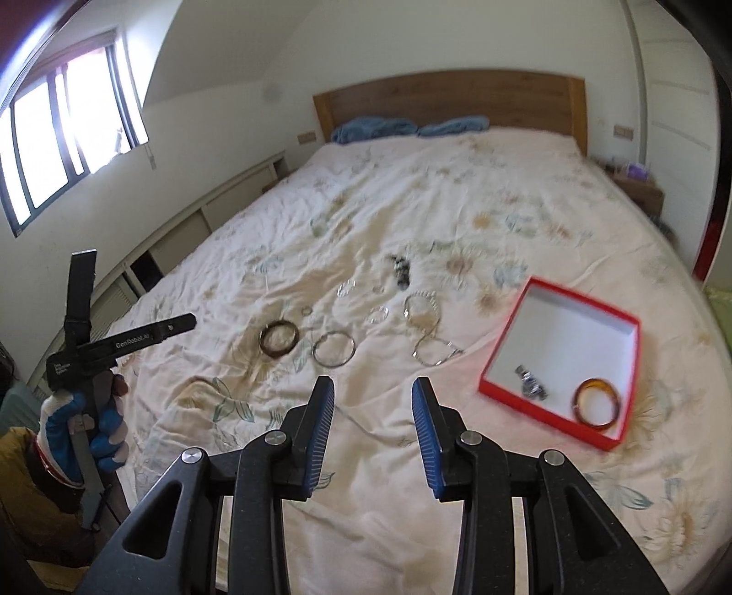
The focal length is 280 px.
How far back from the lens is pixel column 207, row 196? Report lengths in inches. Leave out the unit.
59.4

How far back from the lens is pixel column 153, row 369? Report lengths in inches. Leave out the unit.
18.6

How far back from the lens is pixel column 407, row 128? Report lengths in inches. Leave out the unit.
55.7

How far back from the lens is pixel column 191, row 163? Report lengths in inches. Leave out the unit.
51.7

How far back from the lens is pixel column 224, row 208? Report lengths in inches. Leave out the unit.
65.6

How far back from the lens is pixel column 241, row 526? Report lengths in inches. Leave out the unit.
1.7

